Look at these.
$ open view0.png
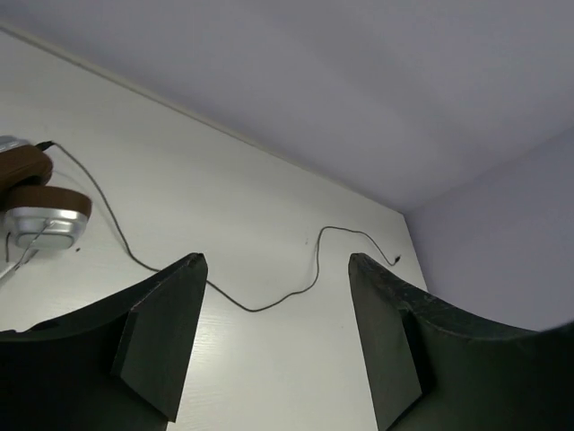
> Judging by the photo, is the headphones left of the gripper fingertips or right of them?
Left.
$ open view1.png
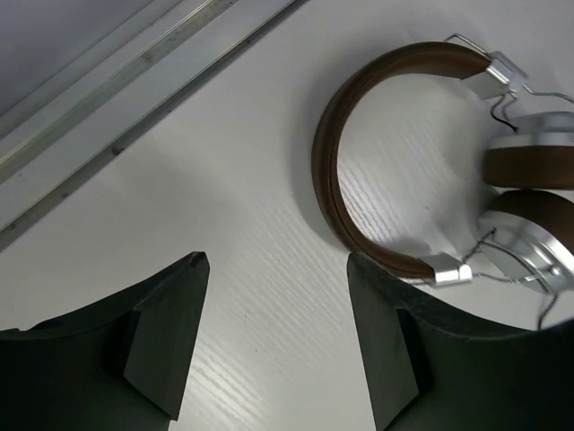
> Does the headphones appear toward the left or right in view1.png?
Right.
